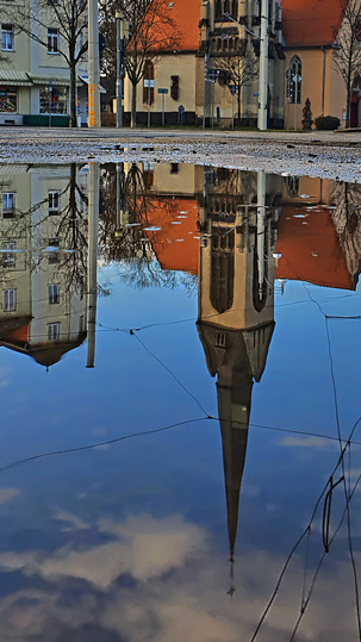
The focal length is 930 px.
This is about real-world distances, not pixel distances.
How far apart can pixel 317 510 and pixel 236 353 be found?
5.02ft

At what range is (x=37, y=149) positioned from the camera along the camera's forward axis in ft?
74.2

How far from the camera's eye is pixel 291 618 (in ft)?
5.90

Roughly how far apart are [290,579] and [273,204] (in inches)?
323

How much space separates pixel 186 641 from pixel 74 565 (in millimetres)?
362

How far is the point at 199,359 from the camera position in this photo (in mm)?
3653

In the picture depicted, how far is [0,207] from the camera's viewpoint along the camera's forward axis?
9227mm

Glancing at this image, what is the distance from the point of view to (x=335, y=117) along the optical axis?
7323 cm

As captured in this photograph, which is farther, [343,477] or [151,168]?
[151,168]

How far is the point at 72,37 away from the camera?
2295 inches

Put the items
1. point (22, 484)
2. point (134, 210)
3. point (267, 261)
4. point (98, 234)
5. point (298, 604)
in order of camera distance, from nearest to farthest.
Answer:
point (298, 604)
point (22, 484)
point (267, 261)
point (98, 234)
point (134, 210)

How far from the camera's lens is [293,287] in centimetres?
518

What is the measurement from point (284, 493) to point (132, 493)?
37 cm

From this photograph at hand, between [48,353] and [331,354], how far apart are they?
1.12m

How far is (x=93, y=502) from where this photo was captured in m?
2.31

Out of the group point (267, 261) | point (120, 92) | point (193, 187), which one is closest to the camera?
point (267, 261)

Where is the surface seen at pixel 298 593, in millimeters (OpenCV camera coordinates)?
(232, 527, 1879)

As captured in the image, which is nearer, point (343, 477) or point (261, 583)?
point (261, 583)

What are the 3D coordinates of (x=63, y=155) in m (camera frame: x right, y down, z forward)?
(-2.48, -3.52, 19.75)

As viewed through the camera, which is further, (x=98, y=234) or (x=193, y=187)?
(x=193, y=187)

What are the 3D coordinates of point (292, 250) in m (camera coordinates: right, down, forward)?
(0.80, -0.50, 6.60)

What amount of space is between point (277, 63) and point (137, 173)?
2567 inches

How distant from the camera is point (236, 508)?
228 cm
